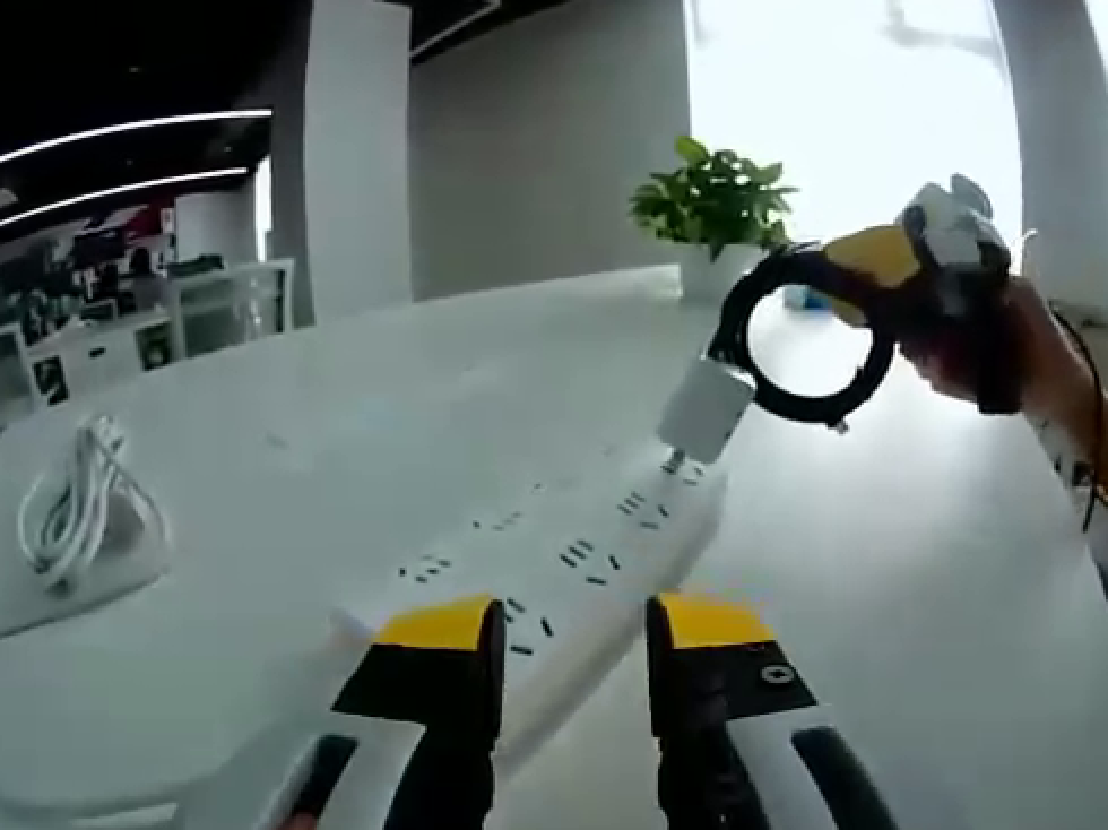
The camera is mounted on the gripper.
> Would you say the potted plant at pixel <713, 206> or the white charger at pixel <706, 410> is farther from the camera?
The potted plant
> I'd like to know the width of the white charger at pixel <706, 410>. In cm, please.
3.4 cm
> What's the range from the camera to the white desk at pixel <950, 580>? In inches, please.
6.7 in
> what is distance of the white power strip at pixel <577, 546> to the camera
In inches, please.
7.5 in
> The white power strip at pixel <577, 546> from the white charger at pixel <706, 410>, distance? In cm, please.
8.9 cm
